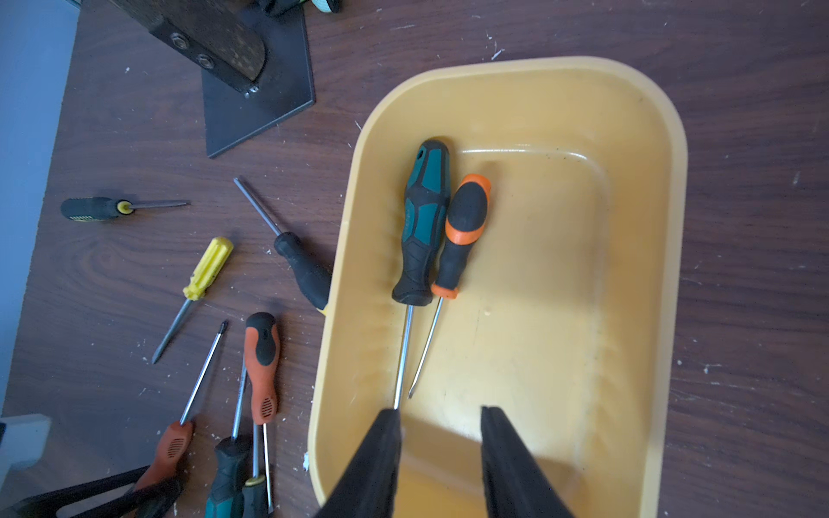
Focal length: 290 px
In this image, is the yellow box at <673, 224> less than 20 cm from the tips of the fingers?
yes
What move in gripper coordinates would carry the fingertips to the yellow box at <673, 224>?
right: 10.2 cm, up: 4.6 cm, forward: 5.4 cm
